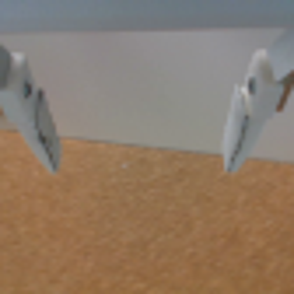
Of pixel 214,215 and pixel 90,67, pixel 90,67 is higher.
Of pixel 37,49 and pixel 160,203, pixel 37,49 is higher.
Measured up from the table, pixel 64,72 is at 0.09 metres.
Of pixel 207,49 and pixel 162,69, pixel 162,69 is lower.
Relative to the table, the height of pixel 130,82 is 0.07 metres.
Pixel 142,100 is 0.05 metres above the table.
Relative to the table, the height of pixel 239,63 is 0.09 metres.
